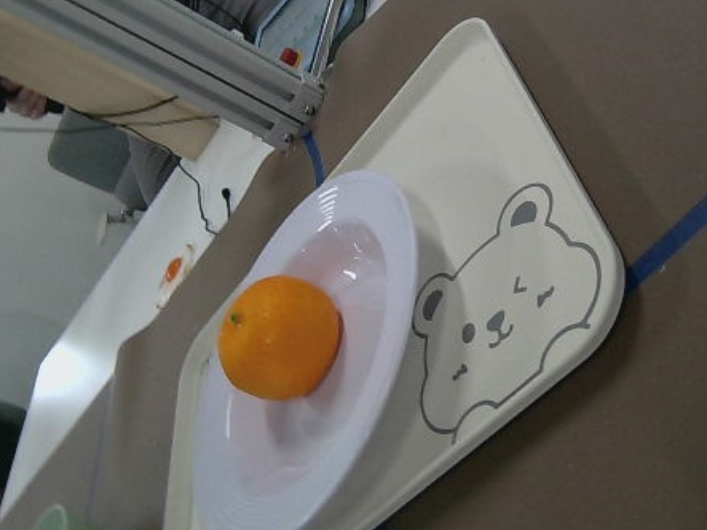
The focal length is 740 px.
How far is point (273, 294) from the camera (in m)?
0.44
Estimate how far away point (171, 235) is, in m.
1.22
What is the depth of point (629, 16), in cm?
35.9
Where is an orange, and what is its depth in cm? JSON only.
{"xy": [281, 331], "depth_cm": 42.6}
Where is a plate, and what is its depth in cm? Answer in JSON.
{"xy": [270, 458], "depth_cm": 46.0}
